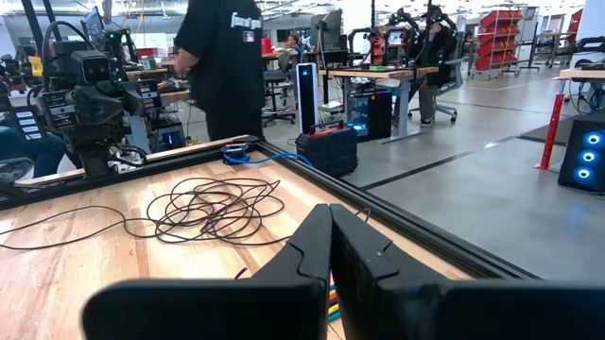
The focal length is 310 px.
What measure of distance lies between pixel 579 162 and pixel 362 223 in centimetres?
268.6

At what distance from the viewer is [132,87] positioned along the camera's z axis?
0.533 m

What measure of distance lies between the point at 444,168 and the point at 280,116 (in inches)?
98.71

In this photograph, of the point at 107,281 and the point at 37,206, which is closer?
the point at 107,281

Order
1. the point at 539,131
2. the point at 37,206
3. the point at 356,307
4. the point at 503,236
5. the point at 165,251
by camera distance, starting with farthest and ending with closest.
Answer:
the point at 539,131, the point at 503,236, the point at 37,206, the point at 165,251, the point at 356,307

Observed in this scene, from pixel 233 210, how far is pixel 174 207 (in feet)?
0.374

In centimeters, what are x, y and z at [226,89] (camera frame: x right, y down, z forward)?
(-30.1, -31.8, 122.1)

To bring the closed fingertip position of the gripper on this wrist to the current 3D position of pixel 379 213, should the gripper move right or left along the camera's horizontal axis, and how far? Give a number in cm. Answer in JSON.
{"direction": "right", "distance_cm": 10.5}

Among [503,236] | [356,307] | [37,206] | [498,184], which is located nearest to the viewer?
[356,307]

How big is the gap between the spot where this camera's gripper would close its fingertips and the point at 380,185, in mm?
2335

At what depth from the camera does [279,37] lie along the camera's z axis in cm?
475.3

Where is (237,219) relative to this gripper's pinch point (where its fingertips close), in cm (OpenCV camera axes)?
(-11.2, 6.3, 37.6)

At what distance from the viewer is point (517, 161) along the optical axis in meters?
2.554

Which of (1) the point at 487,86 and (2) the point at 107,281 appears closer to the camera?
(2) the point at 107,281

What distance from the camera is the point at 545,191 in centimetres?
207.6

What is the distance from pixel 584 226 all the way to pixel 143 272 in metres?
2.231

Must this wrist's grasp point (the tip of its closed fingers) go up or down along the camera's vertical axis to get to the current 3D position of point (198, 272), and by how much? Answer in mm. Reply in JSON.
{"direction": "down", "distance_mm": 110}

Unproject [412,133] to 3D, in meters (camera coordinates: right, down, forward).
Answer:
(1.278, -0.401, 3.501)

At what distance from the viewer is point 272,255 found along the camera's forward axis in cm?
39.5

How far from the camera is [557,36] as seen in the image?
434.4cm

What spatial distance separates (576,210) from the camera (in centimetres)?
184.8

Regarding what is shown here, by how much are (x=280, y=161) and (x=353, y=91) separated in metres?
3.334

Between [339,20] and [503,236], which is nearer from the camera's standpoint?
[503,236]

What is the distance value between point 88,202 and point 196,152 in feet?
0.898

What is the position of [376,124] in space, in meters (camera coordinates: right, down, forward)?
(0.840, -0.495, 3.406)

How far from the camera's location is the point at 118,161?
69.8 cm

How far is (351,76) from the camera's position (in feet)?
10.594
